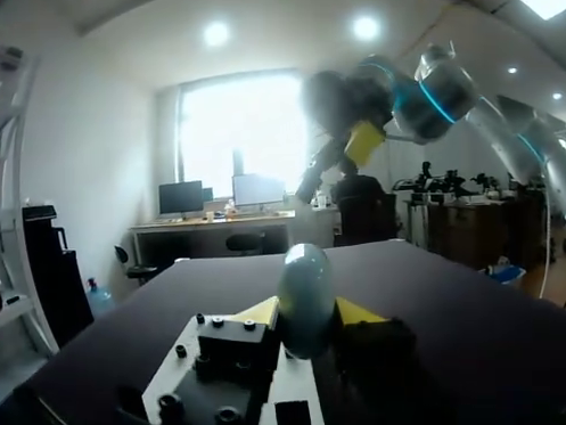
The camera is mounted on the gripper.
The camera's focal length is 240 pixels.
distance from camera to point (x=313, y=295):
9.2 cm
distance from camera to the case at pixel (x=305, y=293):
9.2 cm
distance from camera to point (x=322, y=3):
141.5 cm
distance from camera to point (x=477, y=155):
239.2 cm
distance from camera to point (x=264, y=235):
218.5 cm
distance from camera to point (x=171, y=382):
16.9 cm
